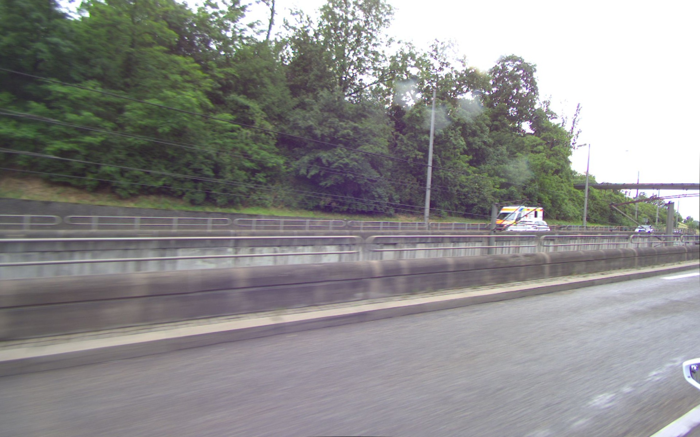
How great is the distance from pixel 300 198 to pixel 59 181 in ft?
46.2

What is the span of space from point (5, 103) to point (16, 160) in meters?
2.67

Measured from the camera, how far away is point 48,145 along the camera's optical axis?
58.4 ft

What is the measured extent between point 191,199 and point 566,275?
66.1ft

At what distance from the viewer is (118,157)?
19.7 m

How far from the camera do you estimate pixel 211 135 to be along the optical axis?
74.4ft

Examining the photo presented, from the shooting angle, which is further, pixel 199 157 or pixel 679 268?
pixel 199 157

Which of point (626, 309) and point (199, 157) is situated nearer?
point (626, 309)

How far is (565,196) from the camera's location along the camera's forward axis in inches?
2241

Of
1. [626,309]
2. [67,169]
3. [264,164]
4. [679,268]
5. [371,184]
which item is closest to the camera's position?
[626,309]

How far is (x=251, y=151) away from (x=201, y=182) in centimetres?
417

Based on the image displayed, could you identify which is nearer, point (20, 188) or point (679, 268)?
point (679, 268)

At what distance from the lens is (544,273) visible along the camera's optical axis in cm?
885

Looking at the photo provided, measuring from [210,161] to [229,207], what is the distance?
9.75ft

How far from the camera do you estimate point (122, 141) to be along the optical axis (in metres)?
19.8

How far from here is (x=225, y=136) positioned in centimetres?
2635

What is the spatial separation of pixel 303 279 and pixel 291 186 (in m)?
21.6

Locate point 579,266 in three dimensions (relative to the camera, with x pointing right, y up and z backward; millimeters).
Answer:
(6248, -1201, -9880)

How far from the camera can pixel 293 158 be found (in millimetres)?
29324

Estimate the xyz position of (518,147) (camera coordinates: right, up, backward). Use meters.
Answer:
(23.13, 9.90, -50.03)

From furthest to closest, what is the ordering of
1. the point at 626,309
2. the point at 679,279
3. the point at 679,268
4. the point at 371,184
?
the point at 371,184, the point at 679,268, the point at 679,279, the point at 626,309

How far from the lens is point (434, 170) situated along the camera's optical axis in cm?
3228

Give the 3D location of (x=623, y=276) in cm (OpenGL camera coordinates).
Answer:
(761, -150, -1007)
